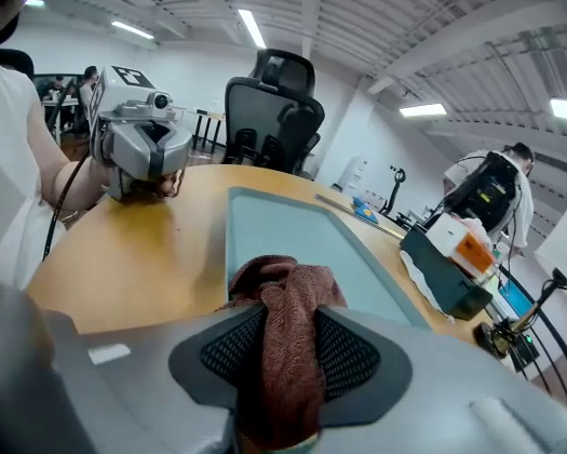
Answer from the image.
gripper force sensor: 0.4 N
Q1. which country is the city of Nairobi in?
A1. Kenya

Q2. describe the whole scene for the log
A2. A gripper holds a brown cloth over a light wooden table with a shallow tray on it. Another handheld gripper is on the left, with a black mesh office chair behind the table. The room is a white-walled workspace with ceiling lights and a few people in the background.

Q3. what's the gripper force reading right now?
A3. 0.4 N

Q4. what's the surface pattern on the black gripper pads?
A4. They have a fine mesh-like grid of small openings.

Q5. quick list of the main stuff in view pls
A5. brown cloth, tray, wooden table, grippers, office chair, boxes, people

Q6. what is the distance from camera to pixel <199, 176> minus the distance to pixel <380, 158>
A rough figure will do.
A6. -332 cm

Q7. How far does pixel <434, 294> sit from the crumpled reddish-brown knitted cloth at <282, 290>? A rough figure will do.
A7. 35 cm

